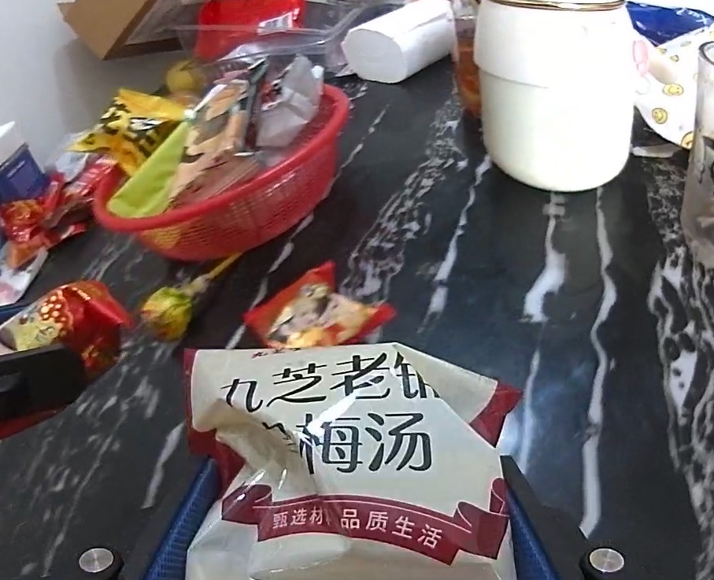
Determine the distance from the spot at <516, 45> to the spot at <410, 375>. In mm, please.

203 mm.

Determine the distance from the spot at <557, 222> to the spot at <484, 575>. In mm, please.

229 mm.

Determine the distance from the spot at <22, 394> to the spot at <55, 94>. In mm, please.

580 mm.

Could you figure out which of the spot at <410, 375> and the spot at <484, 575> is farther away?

The spot at <410, 375>.

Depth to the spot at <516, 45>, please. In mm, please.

221 mm.

